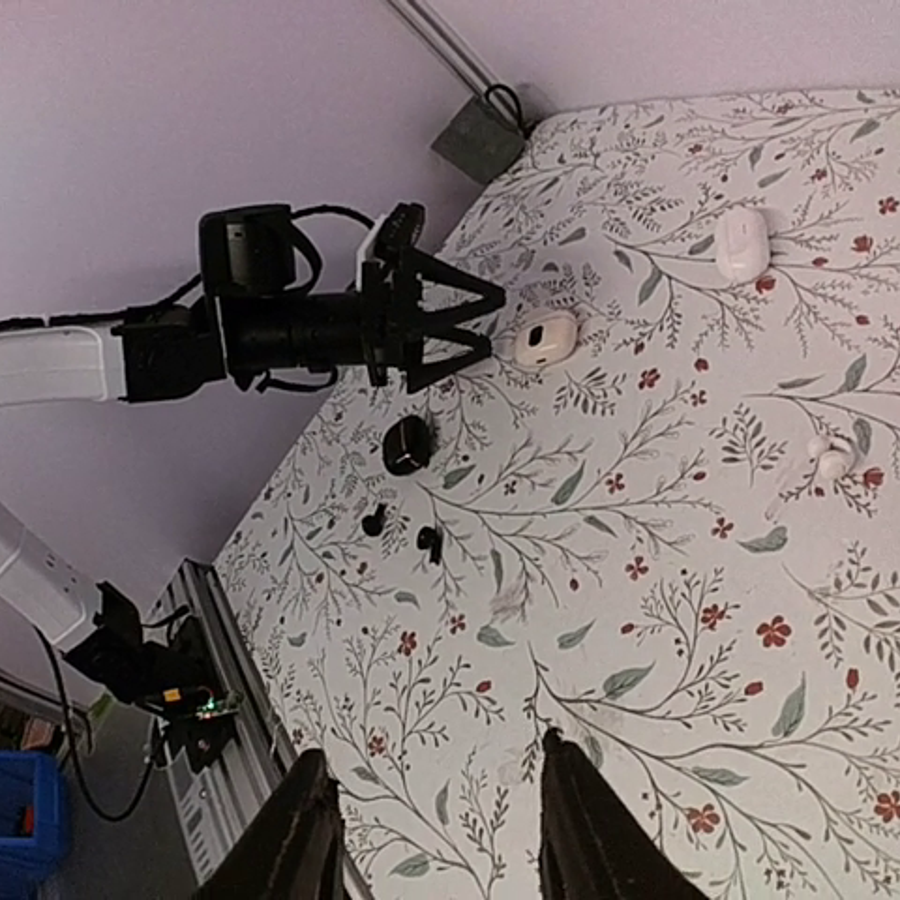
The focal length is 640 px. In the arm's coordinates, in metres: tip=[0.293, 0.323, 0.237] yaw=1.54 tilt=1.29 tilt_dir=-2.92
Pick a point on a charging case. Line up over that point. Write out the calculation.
Charging case: at (546, 338)
Spot straight below the gripper: (778, 829)
Gap right in the picture ≈ -0.056 m
Gap up in the picture ≈ 0.360 m
Picture right, in the arm's axes = (cos(yaw), sin(yaw)) = (cos(1.54), sin(1.54)) = (0.031, 1.000)
Picture up, in the arm's axes = (-sin(yaw), cos(yaw)) = (-1.000, 0.031)
Move = gap right · picture right + gap up · picture up = -0.056 · (0.031, 1.000) + 0.360 · (-1.000, 0.031) = (-0.362, -0.045) m
Target = tip + move = (0.293, 0.323) + (-0.362, -0.045) = (-0.069, 0.278) m
Distance to move = √((-0.362)² + (-0.045)²) = 0.365 m
Lined up already (within 0.02 m)? 0.365 ≥ 0.02, so no
